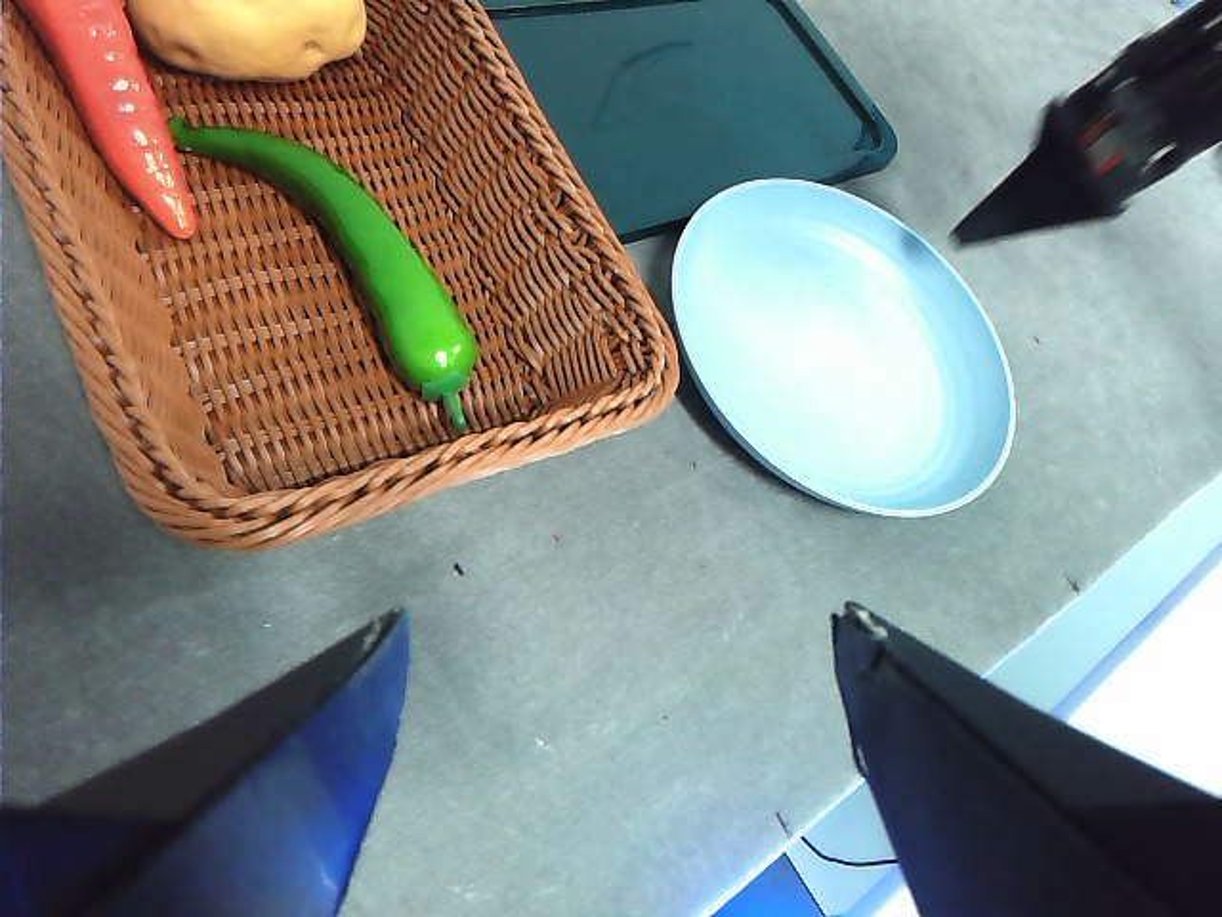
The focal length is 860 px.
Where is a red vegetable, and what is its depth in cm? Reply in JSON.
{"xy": [86, 33], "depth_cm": 31.6}
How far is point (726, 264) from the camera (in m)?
0.46
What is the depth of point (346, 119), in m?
0.40
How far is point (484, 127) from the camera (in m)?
0.38
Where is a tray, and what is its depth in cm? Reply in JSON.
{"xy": [676, 100], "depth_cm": 50.3}
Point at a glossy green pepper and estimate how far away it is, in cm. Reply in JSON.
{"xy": [426, 335], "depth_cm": 32.1}
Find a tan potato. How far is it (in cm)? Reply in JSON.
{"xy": [235, 39], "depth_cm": 35.2}
